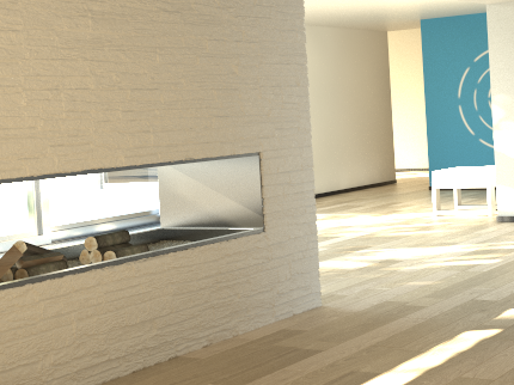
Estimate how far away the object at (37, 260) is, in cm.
454.6
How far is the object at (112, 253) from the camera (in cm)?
499.3
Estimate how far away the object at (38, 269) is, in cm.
450.6
